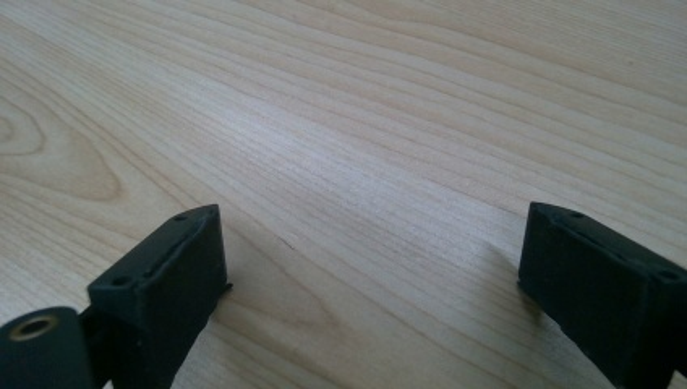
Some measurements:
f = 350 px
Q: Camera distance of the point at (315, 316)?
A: 96 mm
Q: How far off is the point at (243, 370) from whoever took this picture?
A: 90 mm
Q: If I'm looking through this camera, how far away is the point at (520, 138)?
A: 126 mm
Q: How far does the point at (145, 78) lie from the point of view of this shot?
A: 138 mm
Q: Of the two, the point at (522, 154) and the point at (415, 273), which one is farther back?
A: the point at (522, 154)
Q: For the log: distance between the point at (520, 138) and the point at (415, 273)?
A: 66 mm
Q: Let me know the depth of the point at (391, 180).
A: 117 mm
